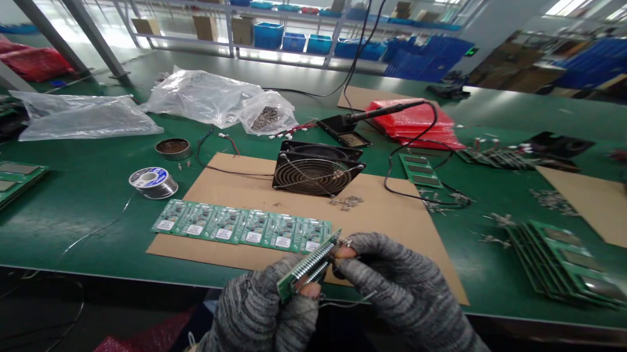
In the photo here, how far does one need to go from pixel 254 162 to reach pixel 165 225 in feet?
0.722

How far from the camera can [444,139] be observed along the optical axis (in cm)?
56.7

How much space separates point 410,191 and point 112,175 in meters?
0.594

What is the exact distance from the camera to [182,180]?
0.298 meters

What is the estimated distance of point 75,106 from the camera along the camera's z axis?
1.047 feet

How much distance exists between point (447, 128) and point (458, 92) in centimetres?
55.9

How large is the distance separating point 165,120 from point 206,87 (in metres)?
0.216

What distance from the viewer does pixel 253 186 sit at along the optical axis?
0.314 m

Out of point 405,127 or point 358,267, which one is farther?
point 405,127

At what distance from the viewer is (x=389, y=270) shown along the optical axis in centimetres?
15.9

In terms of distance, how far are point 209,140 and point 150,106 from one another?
22.9 centimetres

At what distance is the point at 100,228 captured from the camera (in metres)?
0.206

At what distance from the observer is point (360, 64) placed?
466.2cm

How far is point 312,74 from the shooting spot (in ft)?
15.389

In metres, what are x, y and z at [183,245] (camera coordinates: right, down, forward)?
(-0.185, 0.131, 0.218)

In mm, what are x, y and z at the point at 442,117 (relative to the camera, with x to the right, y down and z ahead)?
(341, -211, 585)

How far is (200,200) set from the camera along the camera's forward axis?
0.270m

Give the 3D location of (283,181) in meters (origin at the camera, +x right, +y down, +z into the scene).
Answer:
(-0.052, 0.011, 0.297)

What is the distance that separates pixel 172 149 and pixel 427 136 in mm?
645
